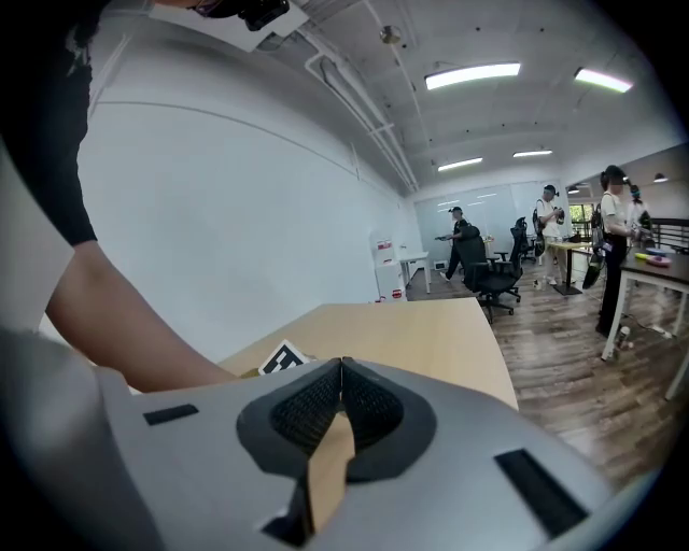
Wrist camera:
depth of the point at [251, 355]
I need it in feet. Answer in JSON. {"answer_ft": 2.0}
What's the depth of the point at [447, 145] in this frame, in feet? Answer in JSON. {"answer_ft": 10.1}
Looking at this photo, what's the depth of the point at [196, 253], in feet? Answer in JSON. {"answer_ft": 1.8}
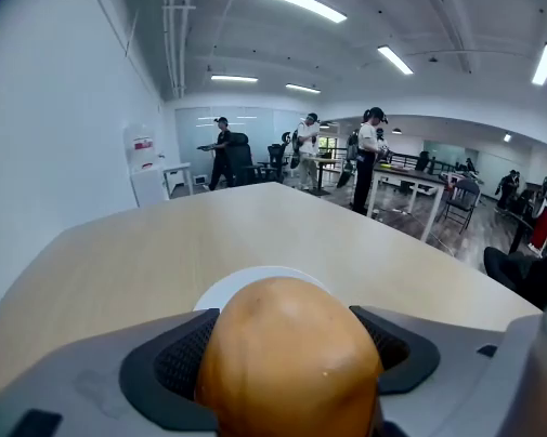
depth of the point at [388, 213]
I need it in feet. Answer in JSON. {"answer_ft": 7.2}
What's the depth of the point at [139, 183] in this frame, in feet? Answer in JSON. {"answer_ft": 4.4}
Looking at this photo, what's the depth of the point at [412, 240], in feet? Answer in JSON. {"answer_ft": 0.9}
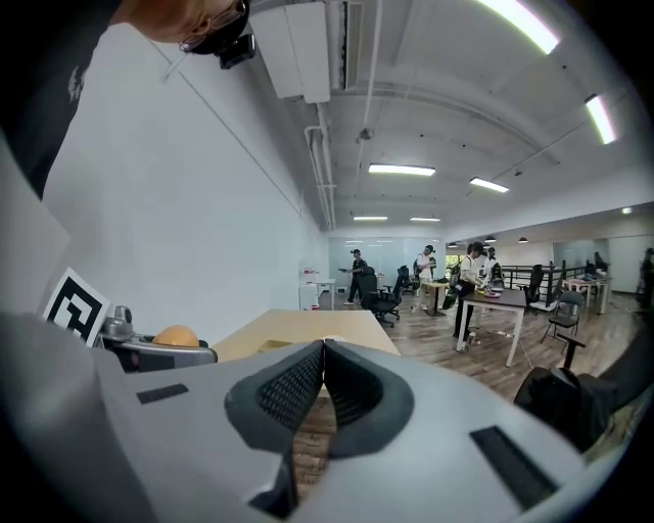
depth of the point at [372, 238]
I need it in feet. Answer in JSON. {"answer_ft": 16.3}
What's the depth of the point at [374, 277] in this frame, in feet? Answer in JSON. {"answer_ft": 9.6}
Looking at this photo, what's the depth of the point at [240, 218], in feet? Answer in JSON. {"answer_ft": 3.3}
